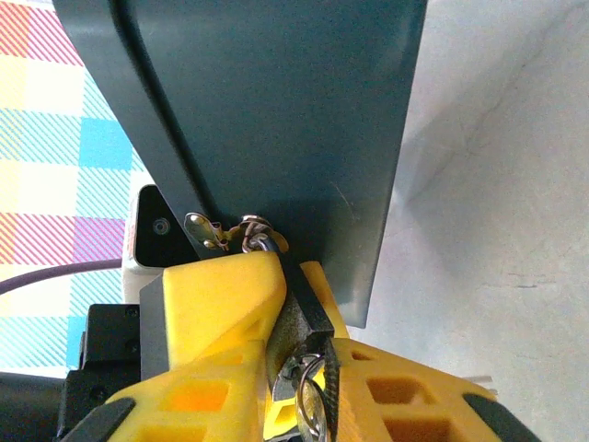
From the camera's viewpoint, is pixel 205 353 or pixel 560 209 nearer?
pixel 205 353

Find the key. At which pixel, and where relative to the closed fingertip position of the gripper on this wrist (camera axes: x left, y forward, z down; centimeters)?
(312,405), offset (-0.4, -0.8, 0.8)

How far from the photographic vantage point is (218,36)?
70mm

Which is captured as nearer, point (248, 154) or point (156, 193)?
point (248, 154)

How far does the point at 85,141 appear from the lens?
63.3 centimetres

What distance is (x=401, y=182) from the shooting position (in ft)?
0.771

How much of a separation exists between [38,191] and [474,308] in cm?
69.1

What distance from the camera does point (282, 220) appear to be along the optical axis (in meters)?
0.110

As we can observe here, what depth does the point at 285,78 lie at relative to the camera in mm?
74

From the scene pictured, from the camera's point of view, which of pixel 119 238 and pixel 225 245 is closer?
pixel 225 245

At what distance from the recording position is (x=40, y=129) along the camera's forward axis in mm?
616

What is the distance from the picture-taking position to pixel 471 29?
0.179 meters

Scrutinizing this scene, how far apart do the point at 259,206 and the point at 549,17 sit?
5.34 inches

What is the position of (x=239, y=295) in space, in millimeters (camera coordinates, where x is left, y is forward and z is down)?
(13, 94, 19)

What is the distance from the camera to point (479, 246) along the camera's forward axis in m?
0.166

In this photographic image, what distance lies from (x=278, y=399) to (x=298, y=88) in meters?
0.081

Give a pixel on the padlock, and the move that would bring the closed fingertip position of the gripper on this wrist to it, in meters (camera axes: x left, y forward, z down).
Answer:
(307, 308), offset (-0.003, -0.002, -0.013)

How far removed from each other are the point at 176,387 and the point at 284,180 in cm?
5.5

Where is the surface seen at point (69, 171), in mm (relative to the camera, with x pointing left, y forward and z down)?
(386, 627, -88)
